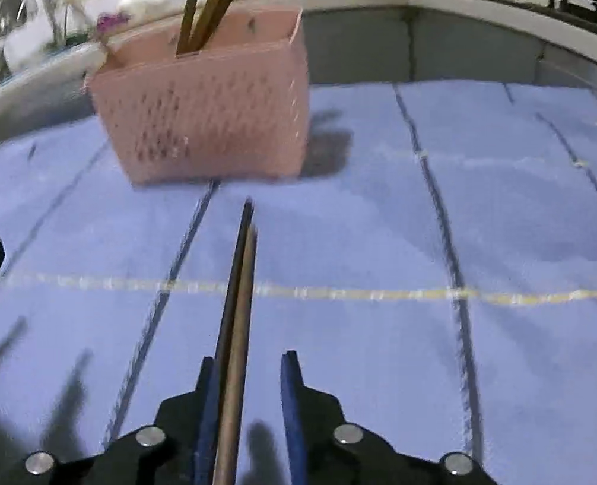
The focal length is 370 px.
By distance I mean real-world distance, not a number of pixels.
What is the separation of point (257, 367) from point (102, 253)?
0.484 ft

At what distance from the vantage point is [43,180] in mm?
336

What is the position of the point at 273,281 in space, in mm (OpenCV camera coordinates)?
(-13, 22, 201)

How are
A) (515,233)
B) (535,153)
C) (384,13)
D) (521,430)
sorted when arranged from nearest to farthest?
(521,430), (515,233), (535,153), (384,13)

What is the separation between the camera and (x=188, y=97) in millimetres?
230

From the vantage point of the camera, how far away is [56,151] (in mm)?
394

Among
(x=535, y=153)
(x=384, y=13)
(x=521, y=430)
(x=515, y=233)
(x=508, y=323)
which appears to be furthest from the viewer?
(x=384, y=13)

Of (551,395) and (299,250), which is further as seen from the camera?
(299,250)

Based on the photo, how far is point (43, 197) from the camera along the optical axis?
0.307 m

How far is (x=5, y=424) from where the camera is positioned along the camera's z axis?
137mm

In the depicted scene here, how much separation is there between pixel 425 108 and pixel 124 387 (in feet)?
1.236

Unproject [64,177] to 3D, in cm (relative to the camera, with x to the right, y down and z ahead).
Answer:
(-24.6, -7.6, 33.0)

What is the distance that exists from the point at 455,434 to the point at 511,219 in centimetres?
15.2

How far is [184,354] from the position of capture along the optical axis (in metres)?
0.171

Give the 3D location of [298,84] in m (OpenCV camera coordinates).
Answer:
(0.003, -0.109, 0.236)

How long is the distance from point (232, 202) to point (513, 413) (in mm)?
218

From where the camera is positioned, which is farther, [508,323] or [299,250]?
[299,250]

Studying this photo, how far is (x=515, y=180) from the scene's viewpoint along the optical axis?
0.249 metres

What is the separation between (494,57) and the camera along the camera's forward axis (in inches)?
22.93

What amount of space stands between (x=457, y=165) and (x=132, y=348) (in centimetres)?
26.4

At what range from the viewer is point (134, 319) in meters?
0.189

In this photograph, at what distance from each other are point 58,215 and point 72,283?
0.338 ft

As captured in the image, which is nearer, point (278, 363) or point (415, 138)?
point (278, 363)
